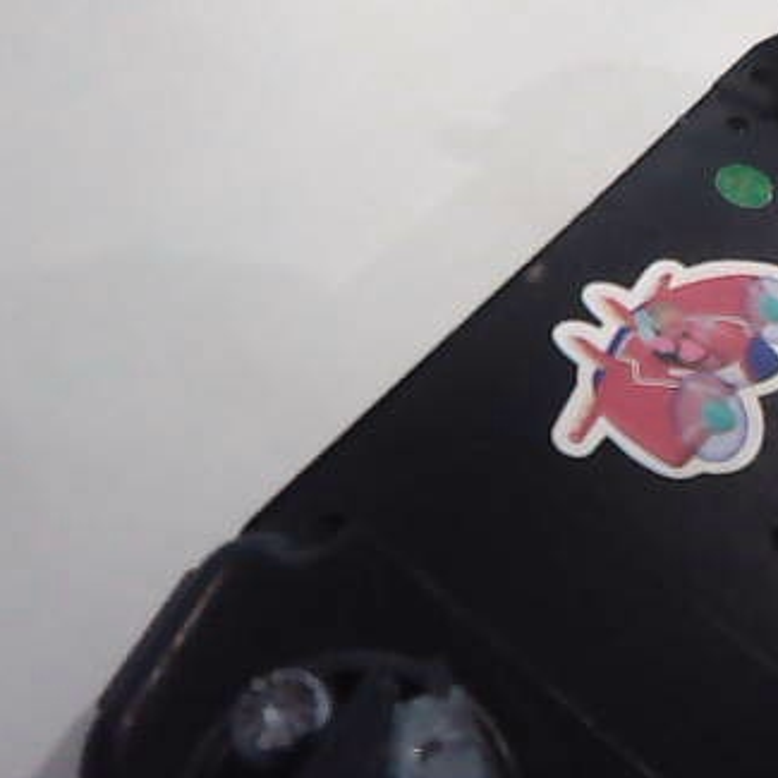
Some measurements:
The gripper must shift which way to line up with the reddish logo sticker at (685, 348), left or right?
=> Right, no doubt.
if the hand moves 2 inches straight ahead, does it still fall short of the reddish logo sticker at (685, 348)
Yes or no?
=> yes
